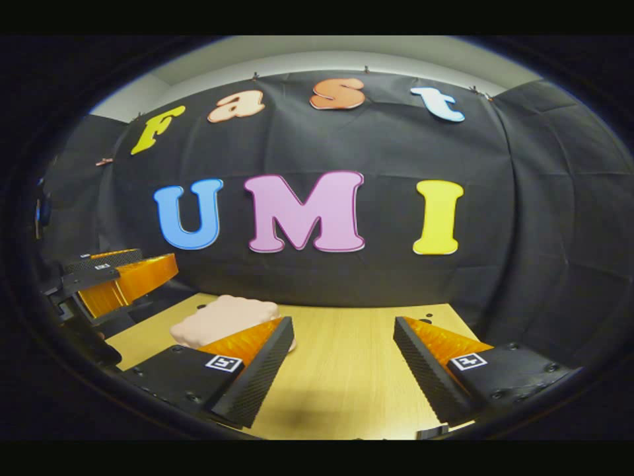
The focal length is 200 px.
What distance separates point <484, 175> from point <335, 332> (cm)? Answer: Around 81.0 centimeters.
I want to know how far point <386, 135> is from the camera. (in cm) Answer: Around 49.9 centimeters.
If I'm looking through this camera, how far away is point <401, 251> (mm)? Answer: Around 589 millimeters.
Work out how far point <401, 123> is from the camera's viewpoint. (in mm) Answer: Around 480 millimeters.
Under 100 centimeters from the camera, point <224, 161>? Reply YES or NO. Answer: YES.
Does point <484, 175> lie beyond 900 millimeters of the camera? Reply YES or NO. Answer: NO.
